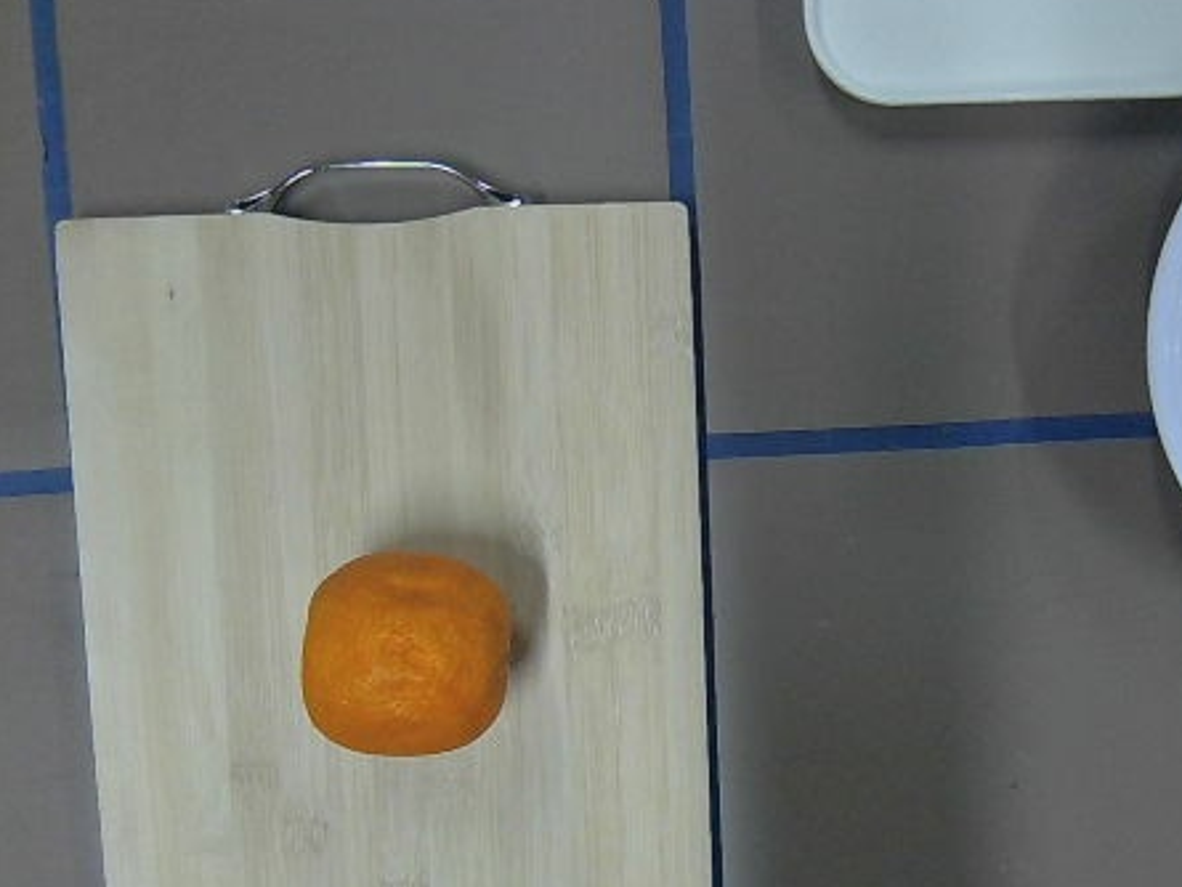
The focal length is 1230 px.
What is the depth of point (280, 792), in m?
0.480
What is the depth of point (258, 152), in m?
0.472
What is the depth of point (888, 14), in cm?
47.2
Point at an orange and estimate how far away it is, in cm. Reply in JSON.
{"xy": [407, 628], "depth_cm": 43.0}
